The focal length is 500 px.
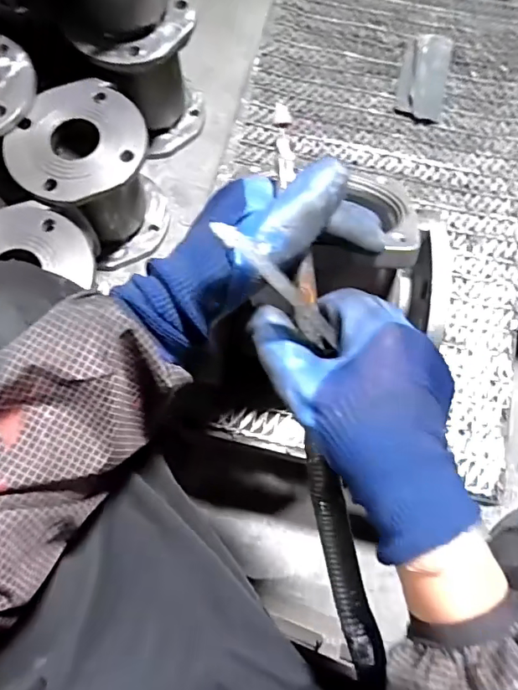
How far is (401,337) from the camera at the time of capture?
260mm

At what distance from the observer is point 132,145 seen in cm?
63.8

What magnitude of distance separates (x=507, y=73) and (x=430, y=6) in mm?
149

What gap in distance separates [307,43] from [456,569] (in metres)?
0.689

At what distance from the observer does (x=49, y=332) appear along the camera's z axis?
240 millimetres

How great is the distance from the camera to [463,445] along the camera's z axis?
0.526m

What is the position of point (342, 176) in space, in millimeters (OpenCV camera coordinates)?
(45, -92, 270)

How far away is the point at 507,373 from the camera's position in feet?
1.801

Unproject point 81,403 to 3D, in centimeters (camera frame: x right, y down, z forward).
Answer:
(-8.9, 2.9, 24.9)

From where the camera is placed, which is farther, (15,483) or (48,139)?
(48,139)

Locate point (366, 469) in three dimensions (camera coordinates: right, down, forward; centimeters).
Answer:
(5.4, 6.2, 24.8)

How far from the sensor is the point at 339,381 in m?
0.258

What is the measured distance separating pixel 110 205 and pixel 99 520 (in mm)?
518

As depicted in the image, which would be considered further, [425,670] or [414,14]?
[414,14]

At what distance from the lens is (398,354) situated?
0.254 metres

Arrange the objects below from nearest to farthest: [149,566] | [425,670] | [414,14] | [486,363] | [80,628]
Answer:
[425,670], [80,628], [149,566], [486,363], [414,14]

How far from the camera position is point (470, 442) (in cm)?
52.8

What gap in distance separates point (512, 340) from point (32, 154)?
0.627m

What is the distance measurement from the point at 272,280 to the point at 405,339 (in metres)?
0.077

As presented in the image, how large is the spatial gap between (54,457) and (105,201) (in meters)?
0.540

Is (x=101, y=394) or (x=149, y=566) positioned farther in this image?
(x=149, y=566)

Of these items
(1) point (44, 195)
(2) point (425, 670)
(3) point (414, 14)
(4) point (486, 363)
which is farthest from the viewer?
(3) point (414, 14)

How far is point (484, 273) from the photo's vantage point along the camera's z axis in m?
0.591
